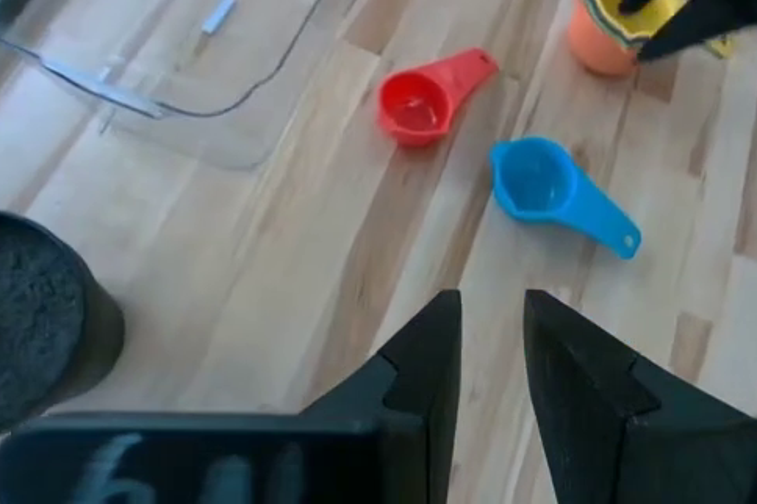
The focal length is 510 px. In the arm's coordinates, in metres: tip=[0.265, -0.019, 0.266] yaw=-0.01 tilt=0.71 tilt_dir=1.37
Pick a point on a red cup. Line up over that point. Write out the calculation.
Red cup: pixel (426, 91)
Going straight down, the gripper lands at: (407, 382)
Offset right in the image ~ 0.008 m
Offset up in the image ~ 0.232 m
Image right, in the arm's axes = (cos(yaw), sin(yaw)) = (cos(-0.01), sin(-0.01)) = (1.000, -0.010)
Image up, in the arm's axes = (-sin(yaw), cos(yaw)) = (0.010, 1.000)
Move = offset right * image right + offset up * image up = 0.008 * (1.000, -0.010) + 0.232 * (0.010, 1.000) = (0.010, 0.232) m
Goal = tip + move = (0.265, -0.019) + (0.010, 0.232) = (0.275, 0.213) m
Length of the move = sqrt(0.010**2 + 0.232**2) = 0.232 m
Already lined up (within 0.02 m)? 0.232 >= 0.02, so no
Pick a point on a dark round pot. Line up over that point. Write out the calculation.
Dark round pot: pixel (36, 326)
Going straight down, the gripper lands at: (407, 382)
Offset right in the image ~ -0.206 m
Offset up in the image ~ 0.023 m
Image right, in the arm's axes = (cos(yaw), sin(yaw)) = (cos(-0.01), sin(-0.01)) = (1.000, -0.010)
Image up, in the arm's axes = (-sin(yaw), cos(yaw)) = (0.010, 1.000)
Move = offset right * image right + offset up * image up = -0.206 * (1.000, -0.010) + 0.023 * (0.010, 1.000) = (-0.206, 0.025) m
Goal = tip + move = (0.265, -0.019) + (-0.206, 0.025) = (0.059, 0.006) m
Length of the move = sqrt((-0.206)**2 + 0.025**2) = 0.208 m
Already lined up (within 0.02 m)? 0.208 >= 0.02, so no
